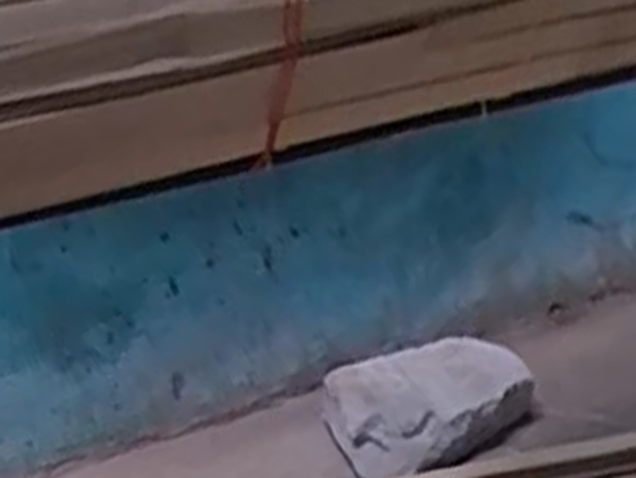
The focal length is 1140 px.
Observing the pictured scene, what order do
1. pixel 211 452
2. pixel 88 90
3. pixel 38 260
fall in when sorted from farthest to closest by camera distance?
pixel 211 452 → pixel 38 260 → pixel 88 90

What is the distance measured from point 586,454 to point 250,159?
61.9 cm

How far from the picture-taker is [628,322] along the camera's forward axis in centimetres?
134.9

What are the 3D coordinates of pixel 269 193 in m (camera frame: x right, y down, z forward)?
(-0.045, -0.043, 1.071)

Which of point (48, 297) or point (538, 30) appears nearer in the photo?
point (538, 30)

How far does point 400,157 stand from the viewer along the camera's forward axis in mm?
1119

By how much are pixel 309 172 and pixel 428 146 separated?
0.435ft

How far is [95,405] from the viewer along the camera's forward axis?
3.611ft

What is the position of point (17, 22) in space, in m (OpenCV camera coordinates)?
(-0.128, -0.092, 0.486)

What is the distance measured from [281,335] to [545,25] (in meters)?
0.659

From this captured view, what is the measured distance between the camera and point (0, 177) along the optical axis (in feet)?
1.661

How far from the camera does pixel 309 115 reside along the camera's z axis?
0.575 metres

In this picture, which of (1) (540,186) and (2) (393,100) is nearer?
(2) (393,100)

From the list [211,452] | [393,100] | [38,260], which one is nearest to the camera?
[393,100]

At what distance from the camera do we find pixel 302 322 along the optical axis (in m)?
1.211

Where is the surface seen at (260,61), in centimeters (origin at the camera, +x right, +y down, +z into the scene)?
(-2.7, -8.2, 52.9)

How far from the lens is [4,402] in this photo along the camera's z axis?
41.25 inches

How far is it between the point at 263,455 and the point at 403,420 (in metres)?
0.152

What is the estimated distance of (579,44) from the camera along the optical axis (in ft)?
2.084

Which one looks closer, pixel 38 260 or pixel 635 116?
pixel 38 260

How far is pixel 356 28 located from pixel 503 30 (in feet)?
0.298

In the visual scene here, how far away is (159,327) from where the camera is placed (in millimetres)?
1106

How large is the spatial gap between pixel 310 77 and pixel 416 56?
0.059 metres
